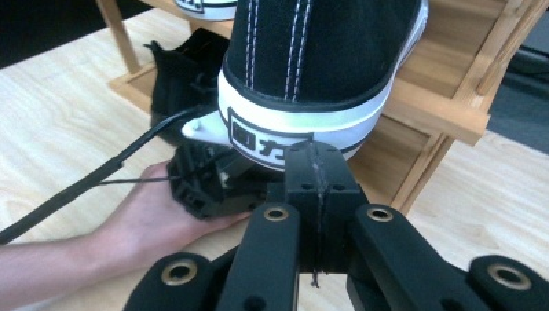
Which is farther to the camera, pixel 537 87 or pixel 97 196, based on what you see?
pixel 537 87

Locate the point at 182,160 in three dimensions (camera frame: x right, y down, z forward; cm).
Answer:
(-7.2, 0.4, 23.5)

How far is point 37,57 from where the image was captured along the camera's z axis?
532mm

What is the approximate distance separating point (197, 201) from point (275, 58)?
15.8cm

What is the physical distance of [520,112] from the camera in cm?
137.2

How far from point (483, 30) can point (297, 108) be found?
0.221 m

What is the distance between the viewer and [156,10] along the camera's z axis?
2.150 feet

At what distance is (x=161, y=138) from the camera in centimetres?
40.6

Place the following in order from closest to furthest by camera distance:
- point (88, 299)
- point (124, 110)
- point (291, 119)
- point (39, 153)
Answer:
point (291, 119)
point (88, 299)
point (39, 153)
point (124, 110)

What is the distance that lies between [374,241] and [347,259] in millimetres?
21

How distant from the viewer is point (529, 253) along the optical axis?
0.310m

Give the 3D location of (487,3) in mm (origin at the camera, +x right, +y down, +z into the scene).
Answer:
(199, -142, 272)

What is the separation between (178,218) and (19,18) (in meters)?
0.878

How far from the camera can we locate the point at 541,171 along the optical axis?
1.258 feet

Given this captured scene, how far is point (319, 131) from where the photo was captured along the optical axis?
11.9cm

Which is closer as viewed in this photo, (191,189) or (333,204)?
(333,204)

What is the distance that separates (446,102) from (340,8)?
0.102m

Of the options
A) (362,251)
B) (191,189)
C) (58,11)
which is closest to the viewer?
(362,251)

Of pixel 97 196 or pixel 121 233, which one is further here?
pixel 97 196

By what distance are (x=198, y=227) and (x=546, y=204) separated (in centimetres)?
40.2

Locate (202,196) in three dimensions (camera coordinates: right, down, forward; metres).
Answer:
(-0.054, 0.030, 0.225)

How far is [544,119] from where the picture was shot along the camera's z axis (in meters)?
1.342

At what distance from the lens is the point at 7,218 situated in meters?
0.329
